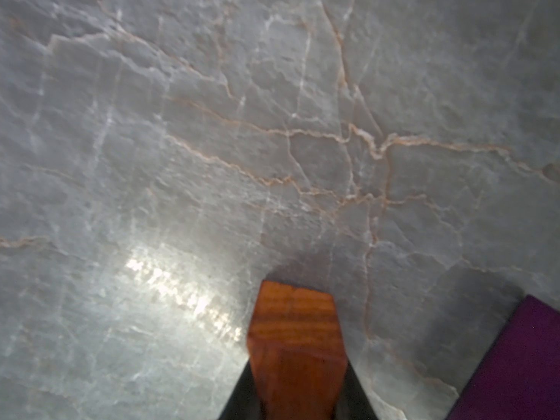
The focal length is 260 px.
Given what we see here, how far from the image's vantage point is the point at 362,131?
78 mm

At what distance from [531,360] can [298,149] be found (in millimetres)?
97

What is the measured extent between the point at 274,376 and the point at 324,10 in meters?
0.095

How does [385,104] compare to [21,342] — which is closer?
[385,104]

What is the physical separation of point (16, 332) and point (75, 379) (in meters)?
0.026

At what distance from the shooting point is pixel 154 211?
8.6 centimetres

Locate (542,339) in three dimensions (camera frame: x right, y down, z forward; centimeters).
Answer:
(8.3, 3.8, 7.6)

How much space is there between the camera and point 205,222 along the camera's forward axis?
3.39 inches

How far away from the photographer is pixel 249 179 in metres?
0.083

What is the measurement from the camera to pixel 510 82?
0.240 ft

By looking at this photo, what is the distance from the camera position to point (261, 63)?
76 millimetres

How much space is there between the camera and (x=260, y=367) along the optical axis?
67mm

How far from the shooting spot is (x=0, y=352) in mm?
100

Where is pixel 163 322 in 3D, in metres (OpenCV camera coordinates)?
(-0.042, 0.038, 0.094)

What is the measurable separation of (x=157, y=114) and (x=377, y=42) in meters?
0.069

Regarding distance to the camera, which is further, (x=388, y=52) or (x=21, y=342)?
(x=21, y=342)
